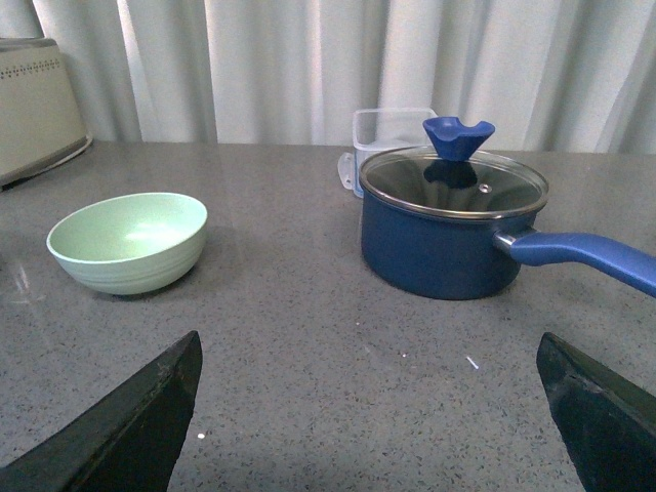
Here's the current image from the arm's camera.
<question>Drag the long handle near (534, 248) horizontally toward the nearest side edge of the frame. Which of its sides is at the front, left or right?</question>
<answer>right</answer>
<question>Suppose the arm on whichever side of the frame is closer handles the long handle. Is that the left-side arm?</question>
<answer>no</answer>
